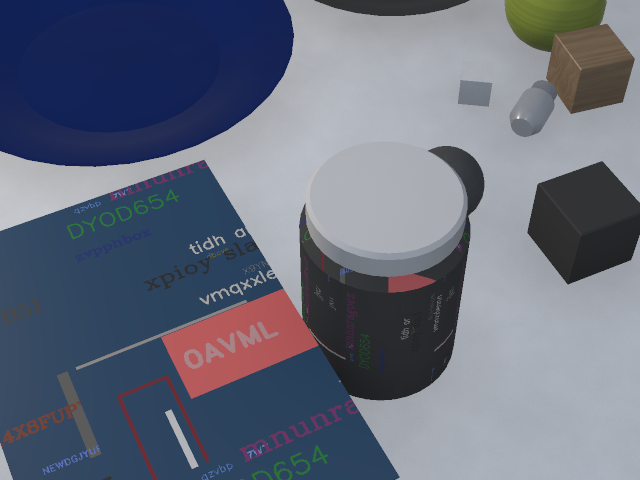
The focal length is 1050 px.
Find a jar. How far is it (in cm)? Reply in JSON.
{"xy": [384, 266], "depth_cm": 43.8}
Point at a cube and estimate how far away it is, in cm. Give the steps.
Location: (475, 83)
Opposite edges: (473, 104), (478, 61)
Size in pixels = √((478 - 473)² + (104 - 61)²) = 43 px
Actual size ≈ 2.7 cm
Distance = focal length × actual size / size in pixels = 1050 × 2.7 / 43 = 65.9 cm
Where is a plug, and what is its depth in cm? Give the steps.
Location: (533, 109)
Opposite edges: (519, 100), (548, 117)
Size in pixels = √((548 - 519)² + (117 - 100)²) = 34 px
Actual size ≈ 2.0 cm
Distance = focal length × actual size / size in pixels = 1050 × 2.0 / 34 = 61.8 cm
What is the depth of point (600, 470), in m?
0.49
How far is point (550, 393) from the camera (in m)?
0.52
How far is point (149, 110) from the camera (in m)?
0.65
